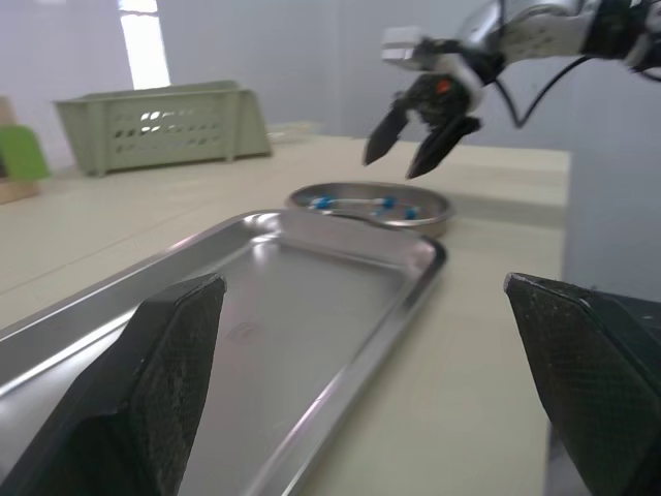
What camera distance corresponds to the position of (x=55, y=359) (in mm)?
241

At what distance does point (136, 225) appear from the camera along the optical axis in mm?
438

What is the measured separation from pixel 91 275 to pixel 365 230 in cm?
23.2

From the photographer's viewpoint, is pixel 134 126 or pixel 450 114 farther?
pixel 134 126

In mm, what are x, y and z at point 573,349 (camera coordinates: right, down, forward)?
(45, 19, 74)

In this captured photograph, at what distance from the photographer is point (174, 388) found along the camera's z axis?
6.9 cm

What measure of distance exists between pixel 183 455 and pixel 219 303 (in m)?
0.035

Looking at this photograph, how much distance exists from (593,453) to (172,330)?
7.6cm

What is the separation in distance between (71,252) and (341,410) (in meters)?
0.333

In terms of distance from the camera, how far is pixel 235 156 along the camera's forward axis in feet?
2.244

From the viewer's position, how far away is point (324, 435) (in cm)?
15.9

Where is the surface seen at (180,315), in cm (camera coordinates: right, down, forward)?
(-2.7, 1.2, 7.3)

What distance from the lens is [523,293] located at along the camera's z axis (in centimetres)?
9.4

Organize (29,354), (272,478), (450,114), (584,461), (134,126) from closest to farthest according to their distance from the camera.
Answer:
(584,461)
(272,478)
(29,354)
(450,114)
(134,126)

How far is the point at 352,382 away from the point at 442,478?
0.053 metres

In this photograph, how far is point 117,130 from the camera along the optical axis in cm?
61.3

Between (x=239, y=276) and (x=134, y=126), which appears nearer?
(x=239, y=276)

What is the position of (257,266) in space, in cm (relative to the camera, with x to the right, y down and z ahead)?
(-6.2, 1.4, 34.1)

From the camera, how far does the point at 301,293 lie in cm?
29.9

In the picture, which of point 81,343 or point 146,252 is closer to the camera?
point 81,343

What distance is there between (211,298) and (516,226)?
37.7 centimetres

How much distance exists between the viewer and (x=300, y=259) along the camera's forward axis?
13.68 inches

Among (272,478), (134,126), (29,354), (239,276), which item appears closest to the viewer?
(272,478)
